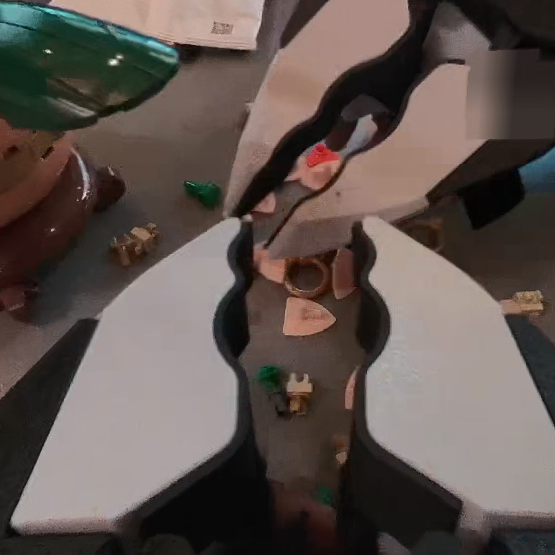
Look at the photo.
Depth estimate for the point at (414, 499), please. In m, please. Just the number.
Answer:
0.068
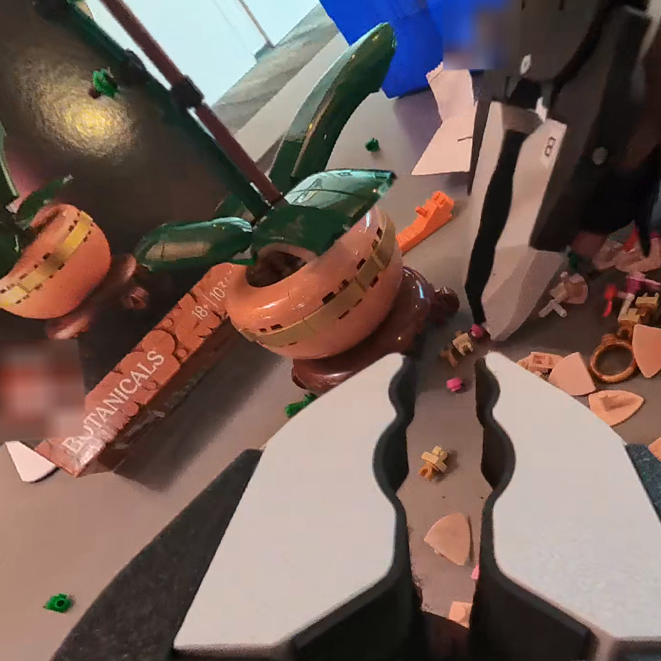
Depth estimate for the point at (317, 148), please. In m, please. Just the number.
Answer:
0.226
